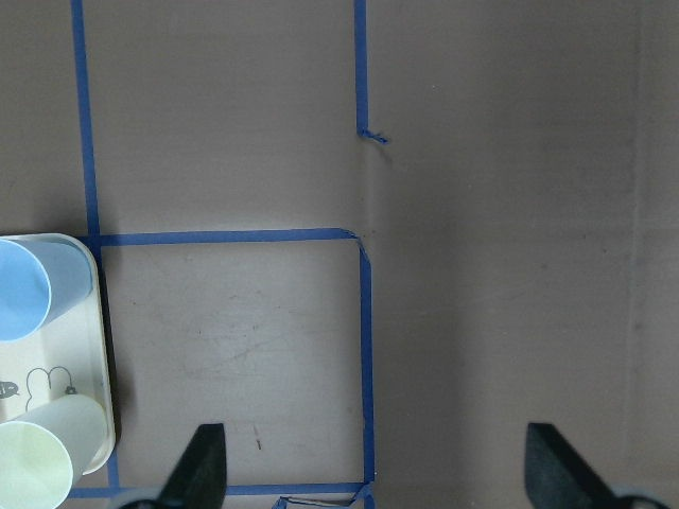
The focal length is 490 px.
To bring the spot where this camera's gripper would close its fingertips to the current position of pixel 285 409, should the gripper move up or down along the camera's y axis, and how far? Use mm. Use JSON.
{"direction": "down", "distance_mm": 84}

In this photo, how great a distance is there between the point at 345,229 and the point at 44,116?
280 millimetres

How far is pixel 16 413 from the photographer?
457mm

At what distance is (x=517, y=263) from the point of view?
1.438 feet

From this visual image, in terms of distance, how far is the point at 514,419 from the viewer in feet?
1.491

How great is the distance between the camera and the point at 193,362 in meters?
0.451

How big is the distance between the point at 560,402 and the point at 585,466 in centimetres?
37.1

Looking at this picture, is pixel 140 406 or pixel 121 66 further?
pixel 140 406

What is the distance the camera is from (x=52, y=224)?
0.439 m

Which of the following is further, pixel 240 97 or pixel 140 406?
pixel 140 406

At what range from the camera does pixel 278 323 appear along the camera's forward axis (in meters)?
0.446

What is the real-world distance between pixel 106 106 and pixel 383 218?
10.21 inches

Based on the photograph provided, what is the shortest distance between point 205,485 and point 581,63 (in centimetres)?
44.1

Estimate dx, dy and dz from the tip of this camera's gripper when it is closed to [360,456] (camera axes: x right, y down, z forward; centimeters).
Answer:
(0.4, 12.9, 29.9)

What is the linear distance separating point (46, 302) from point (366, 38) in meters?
0.363

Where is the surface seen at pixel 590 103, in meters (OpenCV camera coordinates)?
(0.213, -0.132, 0.423)

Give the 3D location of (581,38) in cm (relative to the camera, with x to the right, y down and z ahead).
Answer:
(20.4, -18.5, 41.7)

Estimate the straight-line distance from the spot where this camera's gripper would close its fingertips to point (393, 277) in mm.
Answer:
285

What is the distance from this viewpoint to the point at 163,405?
1.495 feet

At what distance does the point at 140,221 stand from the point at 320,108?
18.8 centimetres

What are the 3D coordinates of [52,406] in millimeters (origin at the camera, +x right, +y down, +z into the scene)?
(-245, 127, 415)

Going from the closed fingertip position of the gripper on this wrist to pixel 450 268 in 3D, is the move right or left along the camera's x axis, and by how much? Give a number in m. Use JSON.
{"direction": "right", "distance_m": 0.084}

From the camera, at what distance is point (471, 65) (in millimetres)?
420

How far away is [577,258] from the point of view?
43.7cm
